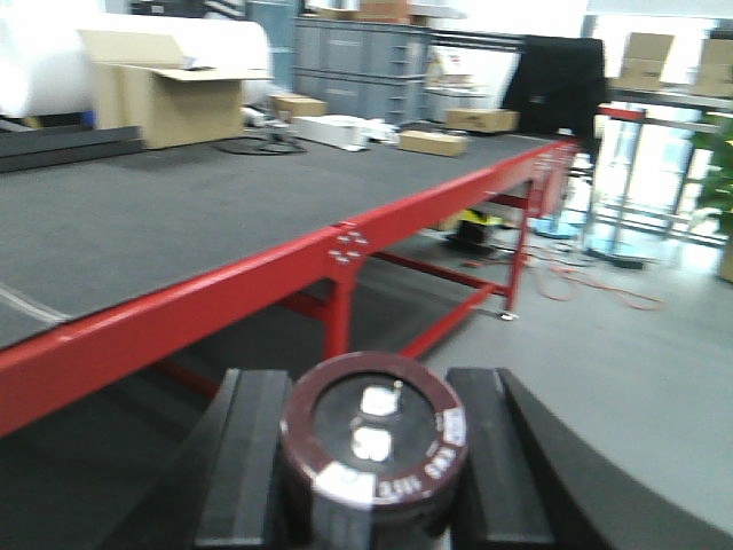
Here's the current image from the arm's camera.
What is the depth value of the cylindrical capacitor @ (373, 441)? (in feet) Number only.
0.3
The spot at (49, 524) and the spot at (523, 306): how much farther off is the second one? (in feet) Number only.
4.4
Estimate how far from the lens the spot at (324, 128) is. (in feet) Number only.
7.7
What depth does the camera see the spot at (444, 194) at? (in feet) Number only.
5.5
When you look at this photo, can you tell me which of the two, the spot at (234, 157) or the spot at (394, 225), is positioned farther away from the camera that took it?
spot at (234, 157)
What is the depth value of the spot at (408, 442)? (in feet) Number only.
0.3
dist the spot at (523, 306) to the spot at (394, 225)? (in feet) Number only.
5.8
In the actual world, the spot at (444, 194) is how far from the cylindrical capacitor @ (373, 441)? (in feet) Number only.
5.3
